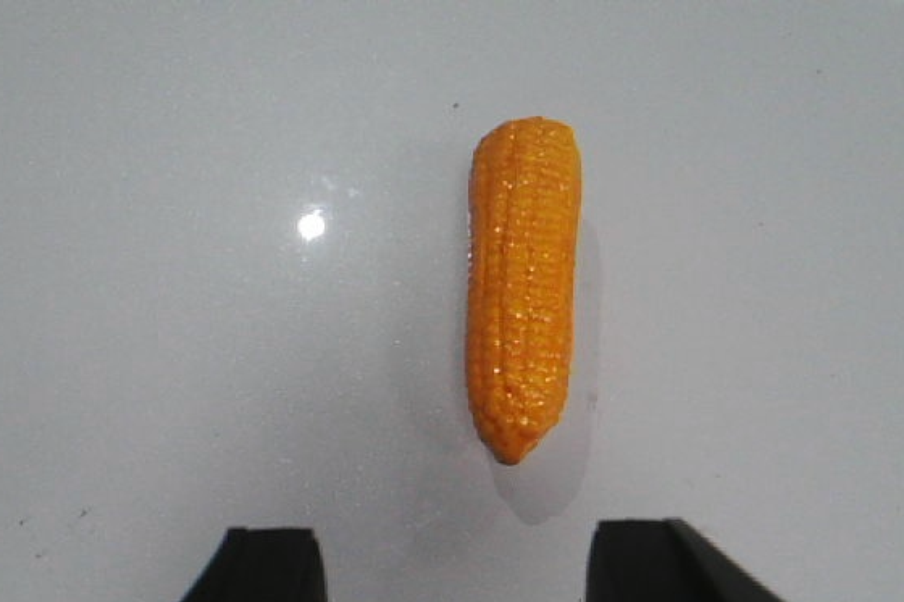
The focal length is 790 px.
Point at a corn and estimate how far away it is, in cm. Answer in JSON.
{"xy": [527, 170], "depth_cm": 29.4}
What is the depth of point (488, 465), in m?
0.30
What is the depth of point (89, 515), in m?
0.30
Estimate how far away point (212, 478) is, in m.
0.30
